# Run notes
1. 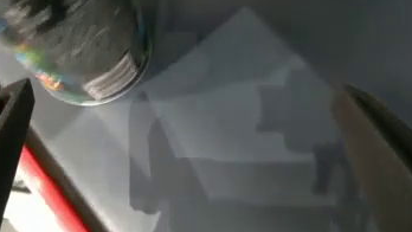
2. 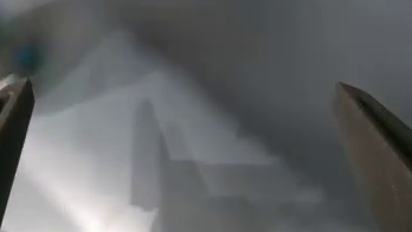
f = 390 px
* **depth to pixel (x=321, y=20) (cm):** 28.0
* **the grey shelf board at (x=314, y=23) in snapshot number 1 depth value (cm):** 23.5
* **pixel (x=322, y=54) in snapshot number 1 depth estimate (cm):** 23.2
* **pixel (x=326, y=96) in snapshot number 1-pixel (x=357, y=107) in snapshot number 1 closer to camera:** pixel (x=357, y=107) in snapshot number 1
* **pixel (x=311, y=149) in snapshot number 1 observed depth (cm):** 22.0
